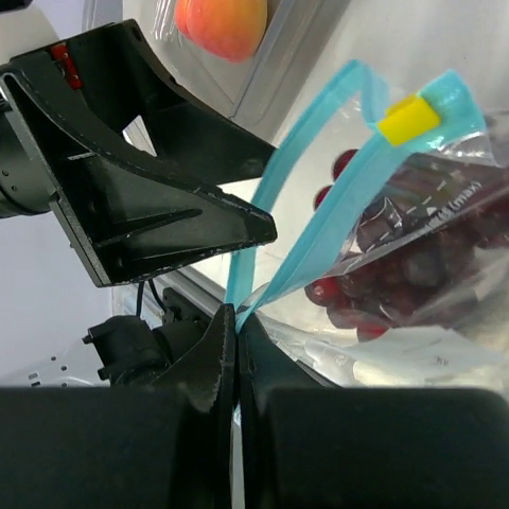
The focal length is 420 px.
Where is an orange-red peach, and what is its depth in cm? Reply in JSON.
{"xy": [222, 27], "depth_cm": 34.3}
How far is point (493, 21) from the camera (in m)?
0.244
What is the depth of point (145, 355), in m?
0.465
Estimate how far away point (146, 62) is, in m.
0.227
